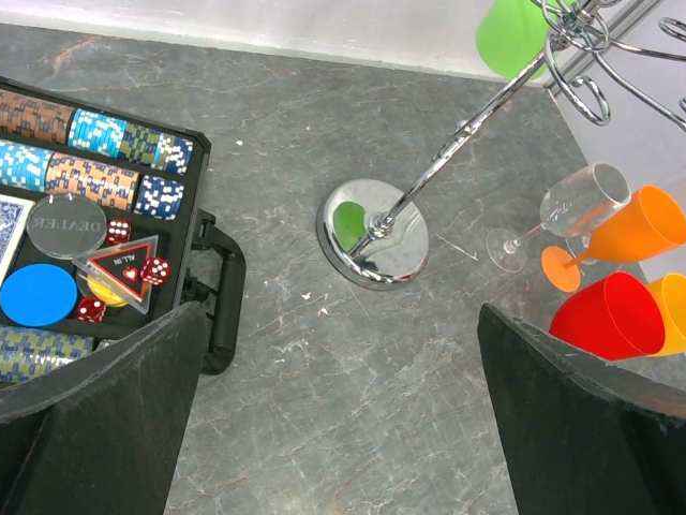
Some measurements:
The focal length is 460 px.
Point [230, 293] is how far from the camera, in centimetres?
44.8 cm
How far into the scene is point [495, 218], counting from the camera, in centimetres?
67.4 cm
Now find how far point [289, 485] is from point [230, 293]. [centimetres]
18.4 cm
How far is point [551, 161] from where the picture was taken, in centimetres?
78.9 cm
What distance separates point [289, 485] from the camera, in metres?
0.418 m
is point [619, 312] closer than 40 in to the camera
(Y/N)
Y
